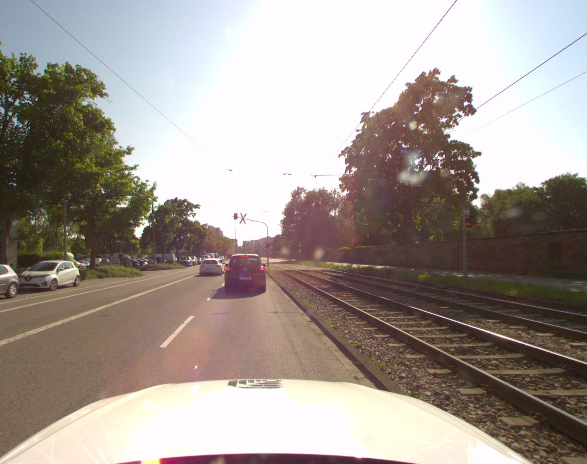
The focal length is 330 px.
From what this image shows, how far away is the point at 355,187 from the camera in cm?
3136

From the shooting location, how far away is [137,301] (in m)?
10.3

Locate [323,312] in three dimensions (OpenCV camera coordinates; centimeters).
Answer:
(77, 218, 907)

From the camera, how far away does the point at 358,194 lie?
31.8m

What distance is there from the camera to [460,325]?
7190 millimetres

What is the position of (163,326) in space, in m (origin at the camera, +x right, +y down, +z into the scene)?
(-2.80, 2.01, 6.59)

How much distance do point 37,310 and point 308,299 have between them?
27.6 feet

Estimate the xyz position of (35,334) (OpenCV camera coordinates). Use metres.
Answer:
(-5.12, 1.99, 5.74)

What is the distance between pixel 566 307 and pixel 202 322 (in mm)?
9334

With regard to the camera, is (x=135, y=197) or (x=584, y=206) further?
(x=584, y=206)

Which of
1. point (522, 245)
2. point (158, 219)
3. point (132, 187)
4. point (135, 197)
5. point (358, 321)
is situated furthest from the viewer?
point (158, 219)

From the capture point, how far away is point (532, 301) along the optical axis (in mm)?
10463

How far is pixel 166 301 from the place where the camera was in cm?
1020

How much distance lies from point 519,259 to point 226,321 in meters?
17.7

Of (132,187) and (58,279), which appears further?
(132,187)

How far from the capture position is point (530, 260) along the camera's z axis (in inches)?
722

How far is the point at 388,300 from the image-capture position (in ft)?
35.3

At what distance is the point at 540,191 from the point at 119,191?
81.9 meters

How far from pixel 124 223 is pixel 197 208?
3136 centimetres

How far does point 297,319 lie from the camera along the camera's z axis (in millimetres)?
7770

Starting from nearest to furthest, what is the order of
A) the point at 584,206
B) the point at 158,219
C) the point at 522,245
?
1. the point at 522,245
2. the point at 158,219
3. the point at 584,206

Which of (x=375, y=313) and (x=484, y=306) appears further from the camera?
(x=484, y=306)

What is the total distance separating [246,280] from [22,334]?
8.31 m
